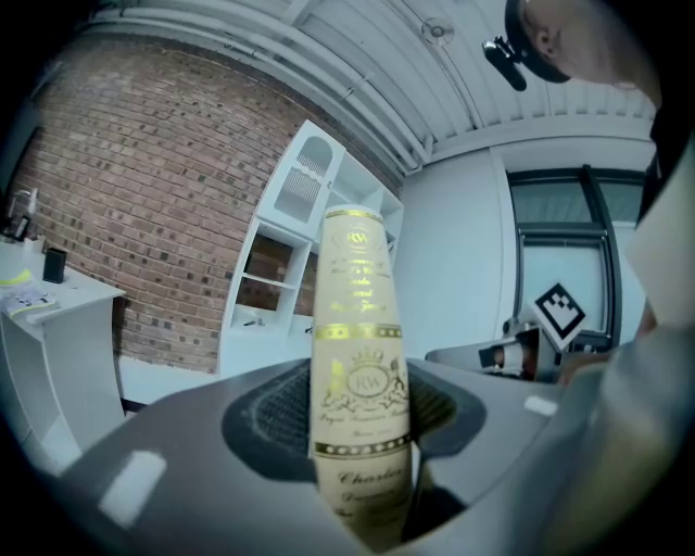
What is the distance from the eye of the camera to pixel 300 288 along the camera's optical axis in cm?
110.3

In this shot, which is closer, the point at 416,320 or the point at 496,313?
the point at 496,313

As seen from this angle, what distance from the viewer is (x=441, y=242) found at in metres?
1.343

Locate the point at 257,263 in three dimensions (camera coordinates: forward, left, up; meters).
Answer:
(0.646, 0.396, 0.058)

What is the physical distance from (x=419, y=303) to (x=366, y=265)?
1.394 meters

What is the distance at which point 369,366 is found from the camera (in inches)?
3.03

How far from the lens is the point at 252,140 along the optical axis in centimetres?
79.3

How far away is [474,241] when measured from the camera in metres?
1.135

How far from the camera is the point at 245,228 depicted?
0.857 metres

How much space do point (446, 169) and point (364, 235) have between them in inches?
80.48

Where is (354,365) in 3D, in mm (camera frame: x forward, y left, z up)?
(78, -2, -45)

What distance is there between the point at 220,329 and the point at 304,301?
0.564 meters

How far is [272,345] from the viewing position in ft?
1.990

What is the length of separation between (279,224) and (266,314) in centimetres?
52.1

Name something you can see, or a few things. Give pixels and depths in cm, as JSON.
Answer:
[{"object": "book", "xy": [358, 359], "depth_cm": 7.9}]

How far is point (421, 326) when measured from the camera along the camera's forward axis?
4.180 ft

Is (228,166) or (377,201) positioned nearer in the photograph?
(228,166)

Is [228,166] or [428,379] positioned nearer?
[428,379]
